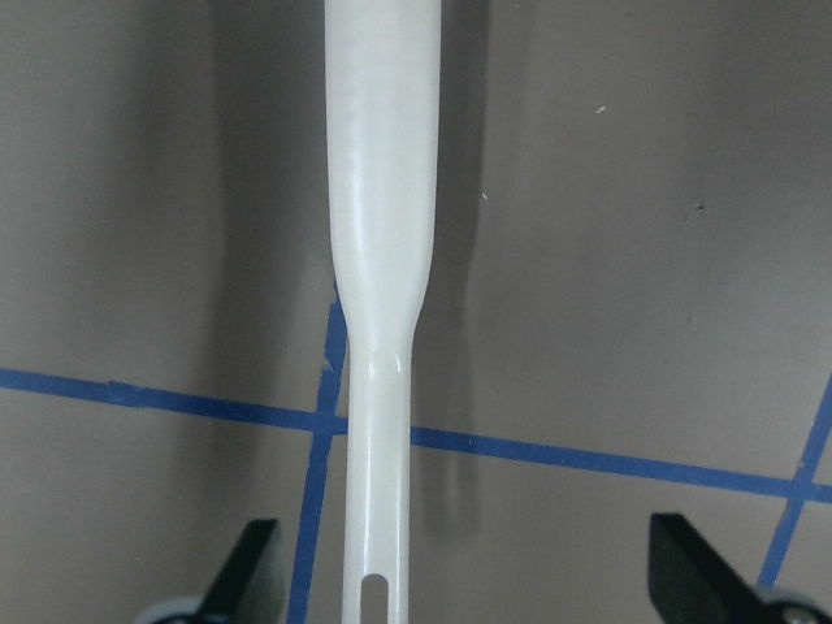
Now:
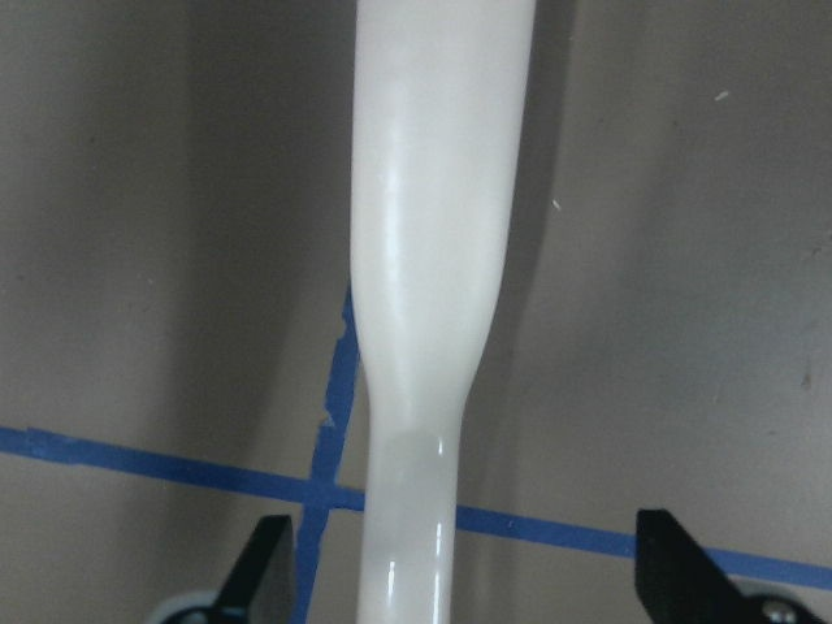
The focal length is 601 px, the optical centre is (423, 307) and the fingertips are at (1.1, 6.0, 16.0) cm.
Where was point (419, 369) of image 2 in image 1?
[381, 313]
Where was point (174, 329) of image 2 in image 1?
[212, 303]
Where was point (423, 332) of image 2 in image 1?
[381, 286]
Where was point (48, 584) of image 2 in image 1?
[125, 501]
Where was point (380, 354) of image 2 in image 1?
[353, 302]
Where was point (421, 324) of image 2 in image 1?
[380, 281]
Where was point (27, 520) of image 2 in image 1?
[109, 451]
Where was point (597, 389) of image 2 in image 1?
[527, 334]
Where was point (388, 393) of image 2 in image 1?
[360, 332]
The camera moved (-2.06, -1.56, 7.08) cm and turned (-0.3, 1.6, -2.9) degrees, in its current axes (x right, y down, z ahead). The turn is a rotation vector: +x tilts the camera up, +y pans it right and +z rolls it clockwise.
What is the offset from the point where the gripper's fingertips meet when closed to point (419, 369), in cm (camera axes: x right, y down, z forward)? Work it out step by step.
In image 1: (381, 313)
Lens distortion: small
Corrected for the turn = (381, 313) rotated by (0.3, -1.6, 2.9) degrees = (364, 307)
Disparity in y = 307 − 369 = -62 px
Pixels from centre = 307 − 307 = 0 px
Depth = (focal length × move down − pixels from centre × move ahead) / disparity = (601 × (-1.56) − 0 × 7.08) / (-62) = (-937.56 − 0) / (-62) = -937.56 / (-62) = 15.1 cm
Right of the camera = (x − centre x) × depth / focal length = (419 − 423) × 15.1 / 601 = -0.1 cm
Down from the camera = (y − centre y) × depth / focal length = (369 − 307) × 15.1 / 601 = 1.6 cm
Offset = (right, down, depth) − fingertips = (-0.1, 1.6, 15.1) − (1.1, 6.0, 16.0) = (-1.2, -4.4, -0.9) cm
Between the fingers? no
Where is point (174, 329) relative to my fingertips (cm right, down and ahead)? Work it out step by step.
In image 1: (212, 303)
Lens distortion: small
Corrected for the turn = (212, 303) rotated by (0.3, -1.6, 2.9) degrees = (194, 289)
Disparity in y = 289 − 329 = -40 px
Pixels from centre = 289 − 307 = -18 px
Depth = (focal length × move down − pixels from centre × move ahead) / disparity = (601 × (-1.56) − (-18) × 7.08) / (-40) = (-937.56 − (-127.44)) / (-40) = -810.12 / (-40) = 20.3 cm
Right of the camera = (x − centre x) × depth / focal length = (174 − 423) × 20.3 / 601 = -8.4 cm
Down from the camera = (y − centre y) × depth / focal length = (329 − 307) × 20.3 / 601 = 0.7 cm
Offset = (right, down, depth) − fingertips = (-8.4, 0.7, 20.3) − (1.1, 6.0, 16.0) = (-9.5, -5.3, 4.3) cm
Between the fingers? no
